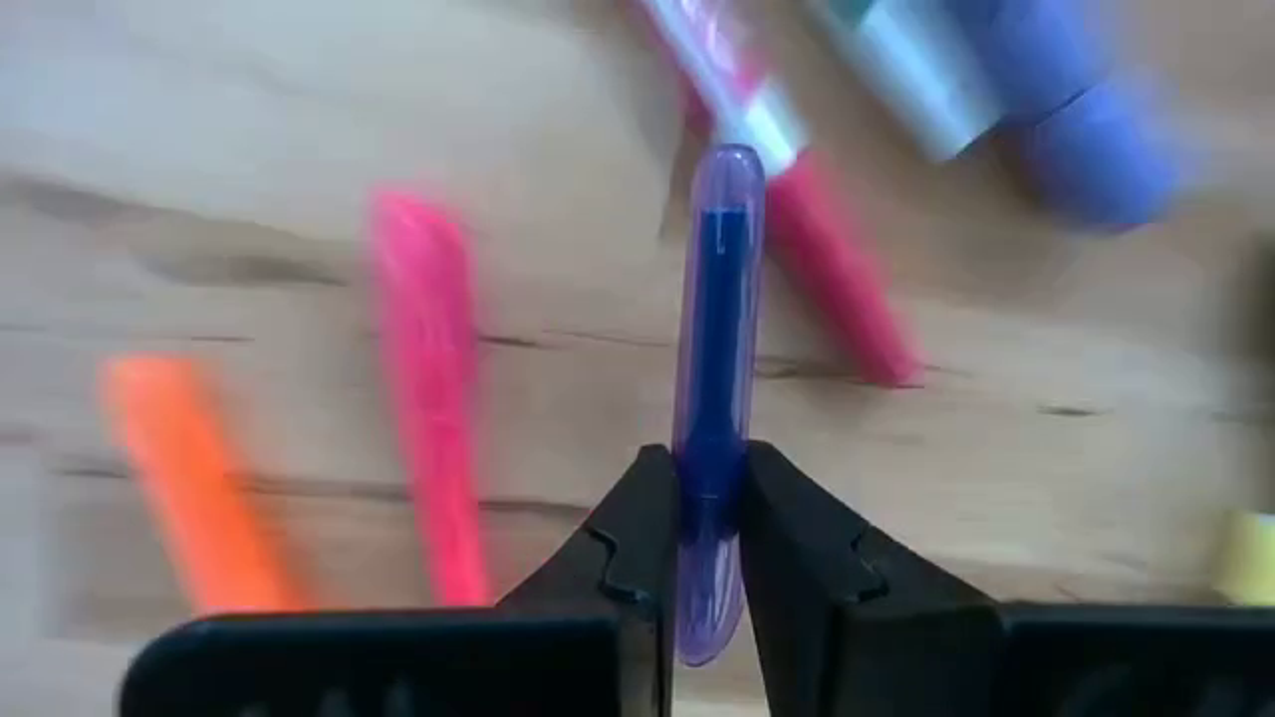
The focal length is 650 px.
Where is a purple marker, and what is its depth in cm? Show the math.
Pixel: (728, 196)
Edge pixels: (675, 403), (749, 407)
Size in pixels = √((749 − 675)² + (407 − 403)²) = 74 px
Actual size ≈ 1.1 cm
Depth = focal length × actual size / size in pixels = 650 × 1.1 / 74 = 9.7 cm
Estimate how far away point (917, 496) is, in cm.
14.7
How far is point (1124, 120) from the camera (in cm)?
11.8
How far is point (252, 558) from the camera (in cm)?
13.0
